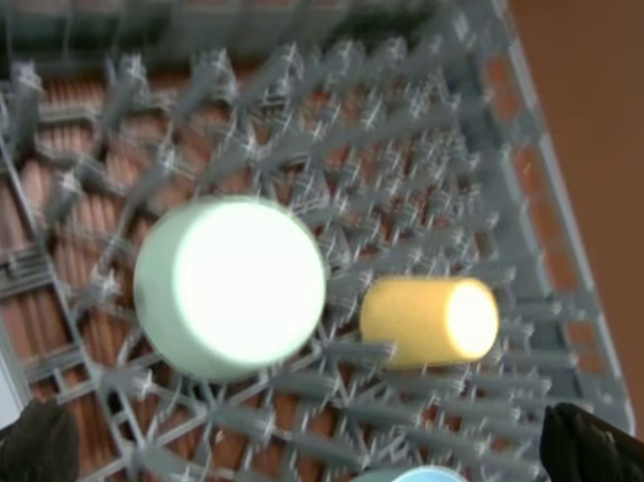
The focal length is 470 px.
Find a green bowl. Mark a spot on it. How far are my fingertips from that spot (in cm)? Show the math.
Where the fingertips would meet: at (306, 430), depth ≈ 9.5 cm
Green bowl: at (232, 286), depth ≈ 25.8 cm
Forward = object depth − fingertip depth = 25.8 − 9.5 = 16.3 cm
Right of the fingertips ≈ -4.2 cm
Down from the fingertips ≈ -2.1 cm
Straight-line distance = √(forward² + right² + down²) = √(16.3² + (-4.2)² + (-2.1)²) = 17.0 cm
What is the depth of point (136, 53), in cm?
32.9
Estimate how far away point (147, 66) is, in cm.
34.2
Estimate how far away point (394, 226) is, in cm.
44.6
